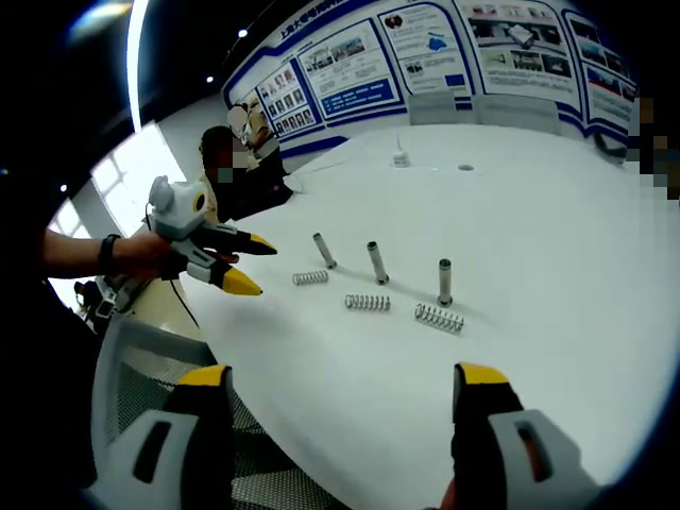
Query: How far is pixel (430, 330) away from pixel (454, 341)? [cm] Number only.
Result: 2.7
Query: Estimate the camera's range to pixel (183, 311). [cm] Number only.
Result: 181.6
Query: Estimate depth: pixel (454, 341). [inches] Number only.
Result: 7.3
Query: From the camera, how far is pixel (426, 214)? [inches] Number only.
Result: 13.7
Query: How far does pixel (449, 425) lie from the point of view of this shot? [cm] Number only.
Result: 13.0
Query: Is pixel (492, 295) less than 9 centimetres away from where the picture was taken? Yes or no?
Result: No.
